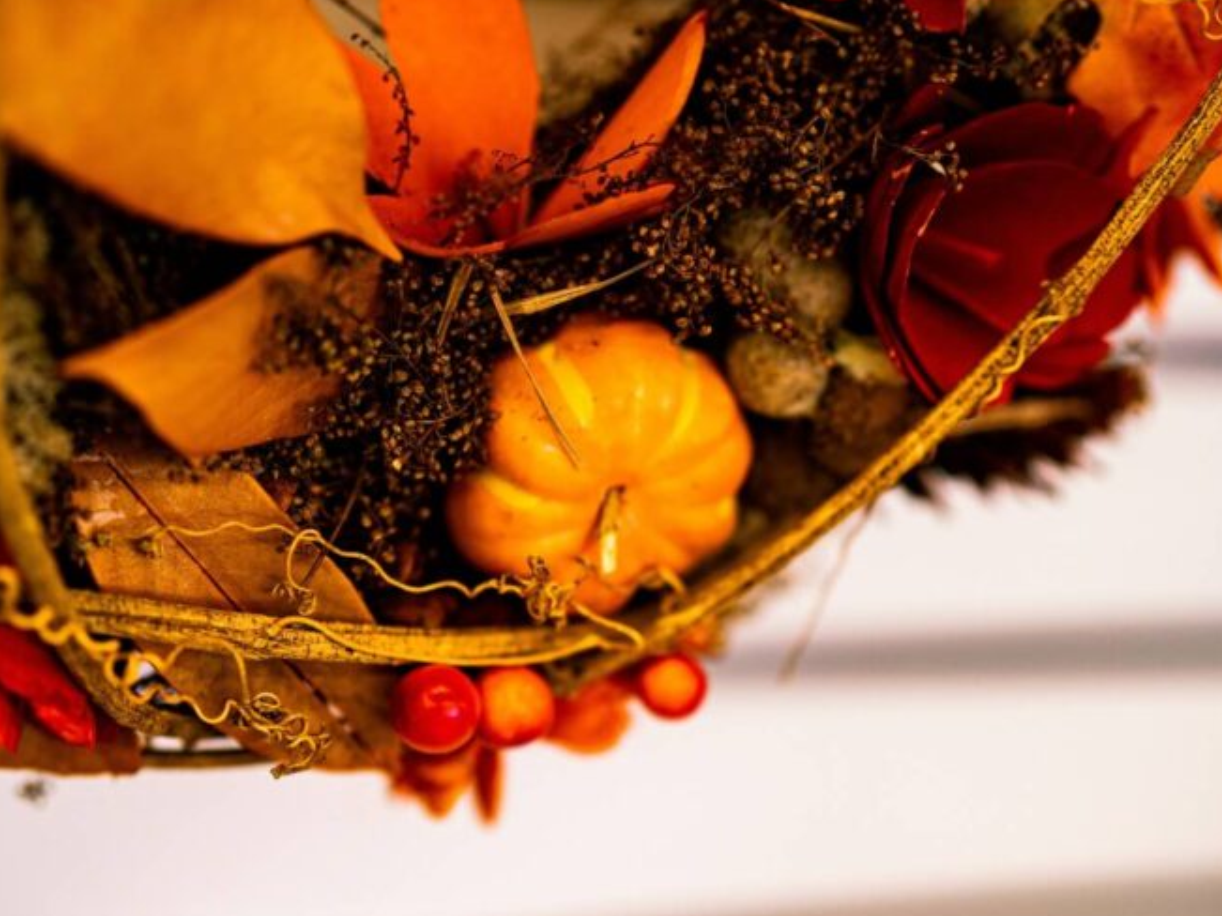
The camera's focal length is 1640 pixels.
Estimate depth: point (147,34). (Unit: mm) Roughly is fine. approximately 183mm
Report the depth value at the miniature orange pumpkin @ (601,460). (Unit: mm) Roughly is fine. approximately 224mm
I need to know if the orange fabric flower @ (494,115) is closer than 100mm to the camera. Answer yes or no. no
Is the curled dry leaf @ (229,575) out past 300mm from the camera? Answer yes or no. no
